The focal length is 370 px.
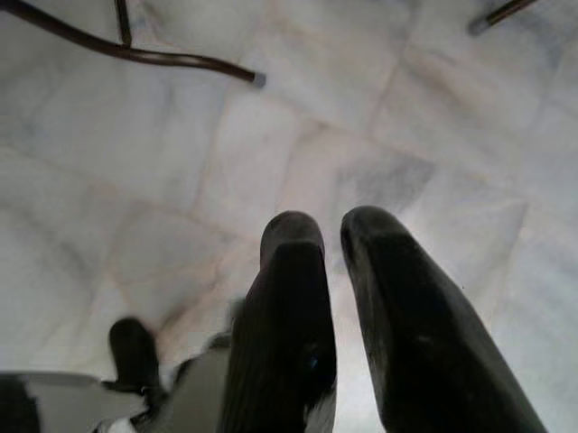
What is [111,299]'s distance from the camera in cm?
64.9

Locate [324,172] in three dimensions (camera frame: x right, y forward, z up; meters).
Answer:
(0.063, 0.674, 0.073)

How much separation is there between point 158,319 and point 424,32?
735mm

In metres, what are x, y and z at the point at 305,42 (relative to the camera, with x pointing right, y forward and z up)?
(0.029, 0.703, 0.328)

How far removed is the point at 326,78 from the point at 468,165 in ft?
1.020

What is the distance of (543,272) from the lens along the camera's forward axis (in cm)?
65.3

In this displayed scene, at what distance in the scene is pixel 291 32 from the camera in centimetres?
70.6

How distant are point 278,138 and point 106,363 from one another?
0.506 metres

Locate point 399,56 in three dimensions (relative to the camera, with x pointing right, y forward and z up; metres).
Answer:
(0.209, 0.699, 0.300)

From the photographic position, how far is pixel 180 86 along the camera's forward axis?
69.6 centimetres

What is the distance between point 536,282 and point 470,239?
13.8 centimetres

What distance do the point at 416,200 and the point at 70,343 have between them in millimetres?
669

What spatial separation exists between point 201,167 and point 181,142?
0.200 feet

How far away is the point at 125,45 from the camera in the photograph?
56.1 centimetres

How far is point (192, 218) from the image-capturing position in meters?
0.665

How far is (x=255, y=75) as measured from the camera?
660mm

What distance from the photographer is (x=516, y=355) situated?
0.642 metres

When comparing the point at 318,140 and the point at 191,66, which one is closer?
the point at 191,66

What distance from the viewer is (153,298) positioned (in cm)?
64.9
